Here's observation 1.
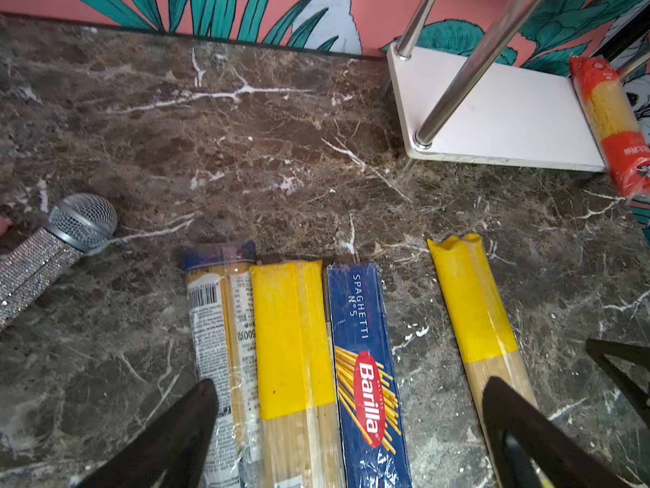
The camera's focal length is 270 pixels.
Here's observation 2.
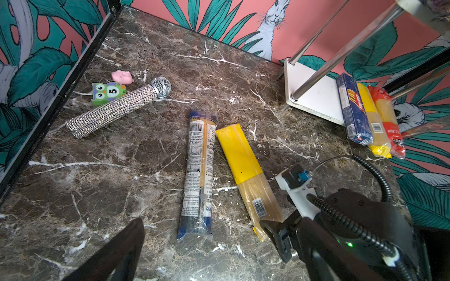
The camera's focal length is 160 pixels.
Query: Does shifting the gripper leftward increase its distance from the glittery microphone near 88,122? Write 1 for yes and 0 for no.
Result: 0
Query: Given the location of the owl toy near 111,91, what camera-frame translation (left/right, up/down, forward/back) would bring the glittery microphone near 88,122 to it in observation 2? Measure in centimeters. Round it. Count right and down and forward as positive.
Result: [1, -7, 6]
